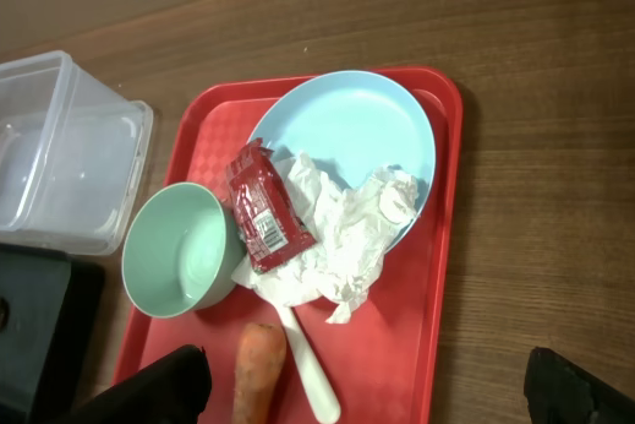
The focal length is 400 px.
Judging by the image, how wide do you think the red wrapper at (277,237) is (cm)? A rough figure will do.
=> Roughly 5cm.
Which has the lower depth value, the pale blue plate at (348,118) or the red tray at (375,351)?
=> The red tray.
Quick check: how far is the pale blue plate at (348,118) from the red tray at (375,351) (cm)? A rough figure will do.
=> Roughly 20cm.
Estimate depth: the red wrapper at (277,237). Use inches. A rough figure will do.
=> Roughly 12in.
